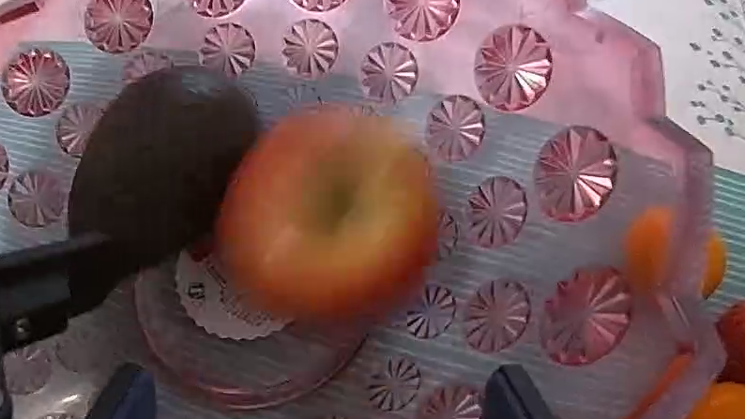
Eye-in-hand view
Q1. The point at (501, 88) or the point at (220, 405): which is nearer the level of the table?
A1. the point at (220, 405)

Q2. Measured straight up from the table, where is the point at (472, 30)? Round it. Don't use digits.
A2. four centimetres

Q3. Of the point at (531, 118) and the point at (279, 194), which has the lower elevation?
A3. the point at (531, 118)

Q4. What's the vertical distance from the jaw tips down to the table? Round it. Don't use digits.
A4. six centimetres

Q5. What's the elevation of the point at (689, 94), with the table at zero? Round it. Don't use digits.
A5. zero centimetres

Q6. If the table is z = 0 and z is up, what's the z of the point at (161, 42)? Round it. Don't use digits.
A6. three centimetres

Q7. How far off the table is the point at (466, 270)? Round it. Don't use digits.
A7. two centimetres

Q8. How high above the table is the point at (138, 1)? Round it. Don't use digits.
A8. five centimetres

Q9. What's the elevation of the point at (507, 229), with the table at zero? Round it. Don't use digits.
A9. three centimetres

